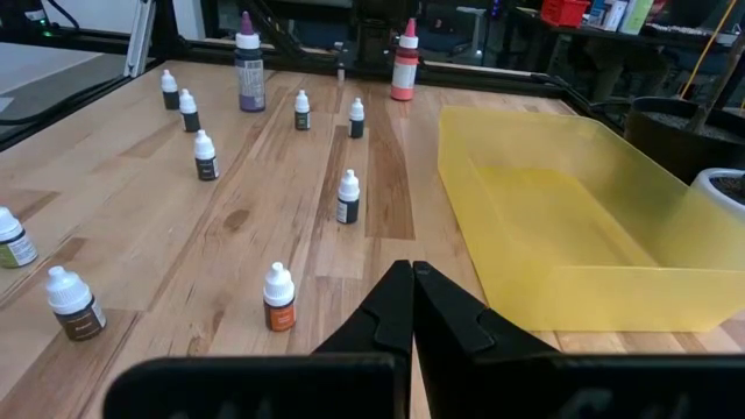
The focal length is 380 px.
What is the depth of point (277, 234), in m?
0.317
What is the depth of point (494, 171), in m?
0.446
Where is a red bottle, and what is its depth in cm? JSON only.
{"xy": [408, 54], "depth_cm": 58.4}
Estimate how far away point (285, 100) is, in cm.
57.9
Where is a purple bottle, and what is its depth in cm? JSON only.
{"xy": [249, 64], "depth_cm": 48.6}
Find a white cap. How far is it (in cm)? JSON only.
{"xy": [277, 285], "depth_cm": 22.5}
